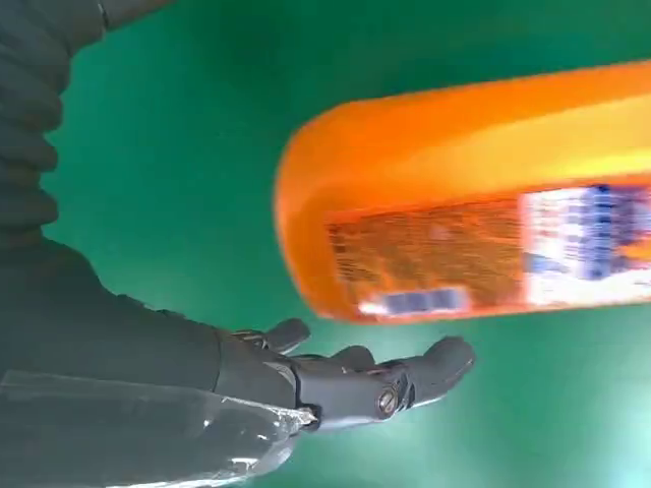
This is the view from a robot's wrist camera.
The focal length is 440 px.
Let me know how far beyond point (613,36) point (254,314) sits along the viewing direction. Report lengths in inches. Tell me briefly.
Answer:
I'd say 7.1 inches.
I'm checking: point (254,255) further than 21 inches from the camera? Reply YES or NO.
Answer:
NO
What is the distance between the camera and point (600,59) in inches? Tell me briefly.
Answer:
I'd estimate 6.0 inches.
